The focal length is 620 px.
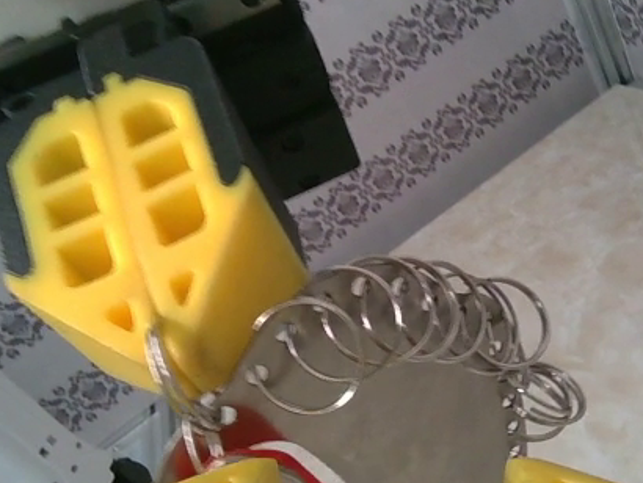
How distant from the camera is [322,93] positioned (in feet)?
0.58

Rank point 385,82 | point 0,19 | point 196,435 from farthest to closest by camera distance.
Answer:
1. point 385,82
2. point 0,19
3. point 196,435

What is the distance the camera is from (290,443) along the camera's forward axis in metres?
0.13

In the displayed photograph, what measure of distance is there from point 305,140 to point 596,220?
0.54 meters

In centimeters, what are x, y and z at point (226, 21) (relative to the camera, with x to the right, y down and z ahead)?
(-2.4, -5.6, 16.2)

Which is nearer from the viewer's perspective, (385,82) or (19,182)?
(19,182)

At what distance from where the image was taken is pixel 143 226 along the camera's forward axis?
0.12 metres

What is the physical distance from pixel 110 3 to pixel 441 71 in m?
0.70

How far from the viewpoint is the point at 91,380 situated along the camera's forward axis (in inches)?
33.01

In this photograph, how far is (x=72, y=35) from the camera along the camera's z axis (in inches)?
5.94

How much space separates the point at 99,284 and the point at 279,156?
7.6 cm

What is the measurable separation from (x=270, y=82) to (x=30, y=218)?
72 mm

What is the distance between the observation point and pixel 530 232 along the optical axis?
2.232 feet

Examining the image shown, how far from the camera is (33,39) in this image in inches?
6.09

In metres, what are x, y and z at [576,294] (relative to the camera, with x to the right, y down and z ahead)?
(0.244, 0.050, 0.568)

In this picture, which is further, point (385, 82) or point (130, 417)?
point (130, 417)

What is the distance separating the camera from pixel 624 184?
65.0cm
